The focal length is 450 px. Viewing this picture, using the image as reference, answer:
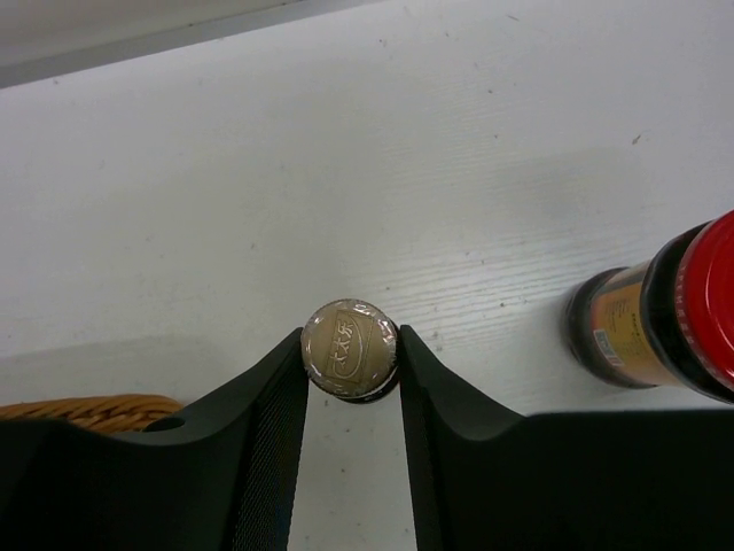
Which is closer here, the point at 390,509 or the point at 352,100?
the point at 390,509

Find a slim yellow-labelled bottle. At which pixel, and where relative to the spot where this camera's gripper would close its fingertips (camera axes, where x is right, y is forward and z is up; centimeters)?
(350, 348), offset (0.0, -2.2, 0.0)

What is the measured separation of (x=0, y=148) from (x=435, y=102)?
0.321 m

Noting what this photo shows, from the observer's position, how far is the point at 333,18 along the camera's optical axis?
12.66 inches

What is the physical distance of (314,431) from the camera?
27.2 centimetres

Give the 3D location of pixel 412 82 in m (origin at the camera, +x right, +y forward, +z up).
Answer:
(0.029, 0.306, 0.134)

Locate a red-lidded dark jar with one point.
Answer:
[660,321]

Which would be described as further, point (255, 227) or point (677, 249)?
point (255, 227)

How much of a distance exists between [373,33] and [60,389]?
322 mm

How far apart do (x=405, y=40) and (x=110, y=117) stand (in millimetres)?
220

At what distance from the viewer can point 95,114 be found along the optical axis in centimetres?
32.9

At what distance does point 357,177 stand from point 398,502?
20.2cm

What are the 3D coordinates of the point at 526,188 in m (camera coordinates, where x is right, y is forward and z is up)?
(0.100, 0.284, 0.057)

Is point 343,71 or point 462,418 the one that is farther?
point 343,71

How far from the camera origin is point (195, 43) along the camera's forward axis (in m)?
0.332

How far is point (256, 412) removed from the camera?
3.23 inches

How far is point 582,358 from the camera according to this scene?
246 mm

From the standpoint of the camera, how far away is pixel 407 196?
0.292 m

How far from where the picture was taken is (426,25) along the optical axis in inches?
12.29
